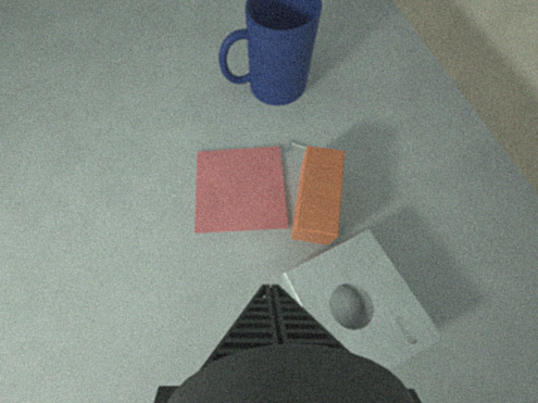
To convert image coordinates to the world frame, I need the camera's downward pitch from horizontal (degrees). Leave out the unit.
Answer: 70
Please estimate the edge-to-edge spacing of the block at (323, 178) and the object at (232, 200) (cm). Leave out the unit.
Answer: 0.5
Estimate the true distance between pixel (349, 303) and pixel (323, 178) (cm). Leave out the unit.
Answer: 12.4
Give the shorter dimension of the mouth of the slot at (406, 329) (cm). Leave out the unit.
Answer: 1.0
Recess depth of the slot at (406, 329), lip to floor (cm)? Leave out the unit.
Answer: 0.3
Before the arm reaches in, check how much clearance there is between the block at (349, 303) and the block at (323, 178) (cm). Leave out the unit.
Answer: 0.6
